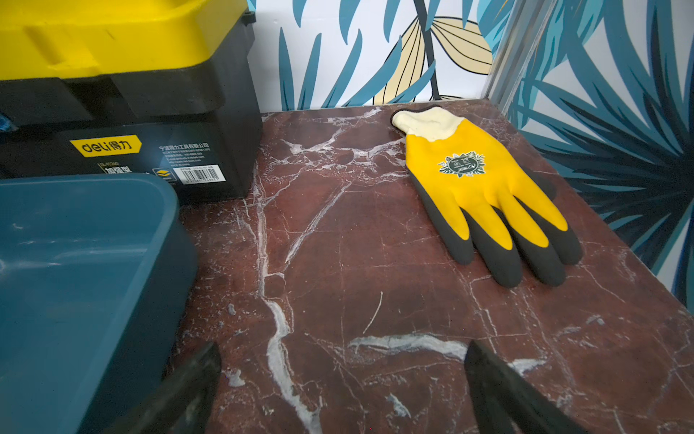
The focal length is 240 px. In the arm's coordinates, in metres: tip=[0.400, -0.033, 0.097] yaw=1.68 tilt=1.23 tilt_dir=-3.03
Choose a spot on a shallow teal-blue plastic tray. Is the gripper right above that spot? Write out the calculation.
Shallow teal-blue plastic tray: pixel (99, 261)
Where the gripper would land: (344, 397)
Offset right in the image ≈ -0.216 m
Offset up in the image ≈ 0.092 m
Image right, in the arm's axes = (cos(yaw), sin(yaw)) = (cos(1.68), sin(1.68)) = (-0.109, 0.994)
Image up, in the arm's axes = (-sin(yaw), cos(yaw)) = (-0.994, -0.109)
Move = offset right × image right + offset up × image up = -0.216 × (-0.109, 0.994) + 0.092 × (-0.994, -0.109) = (-0.068, -0.225) m
Target = tip + move = (0.400, -0.033) + (-0.068, -0.225) = (0.332, -0.258) m
Distance to move = √((-0.068)² + (-0.225)²) = 0.235 m
Lined up (within 0.02 m)? 0.235 ≥ 0.02, so no
